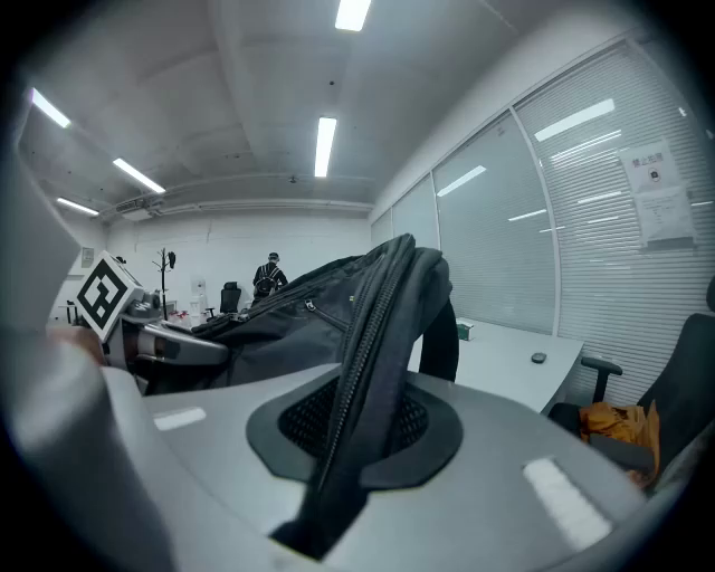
Operator: Give me the depth of point (334,256).
Robot: 3.60 meters
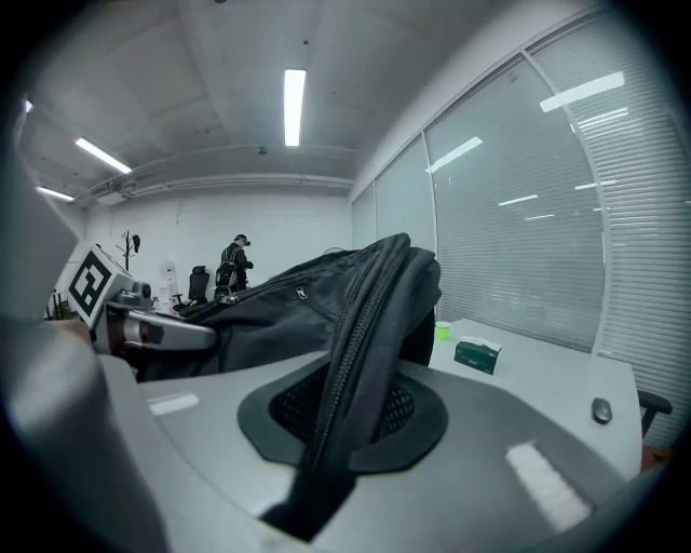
Operator: Give me the depth of point (213,198).
Robot: 2.60 meters
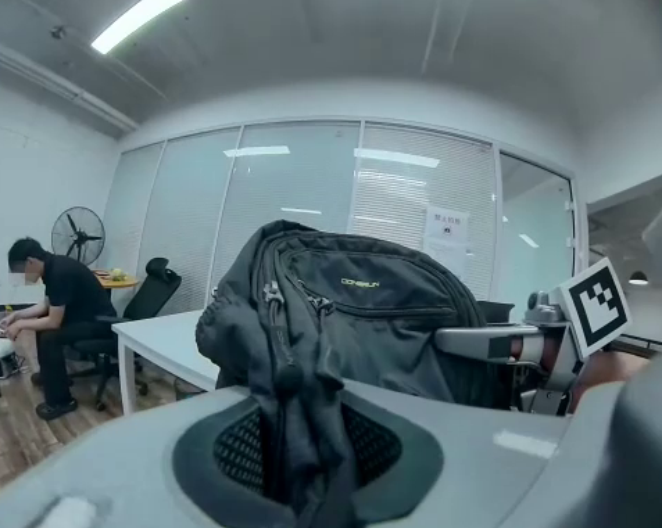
Operator: Give me the depth of point (185,204).
Robot: 1.67 meters
